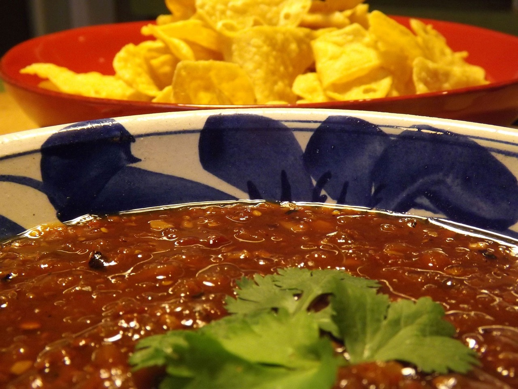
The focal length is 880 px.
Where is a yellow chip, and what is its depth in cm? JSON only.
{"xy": [85, 82], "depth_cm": 40.1}
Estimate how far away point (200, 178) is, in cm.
28.4
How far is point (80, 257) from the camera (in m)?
0.252
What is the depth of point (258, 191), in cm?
28.4
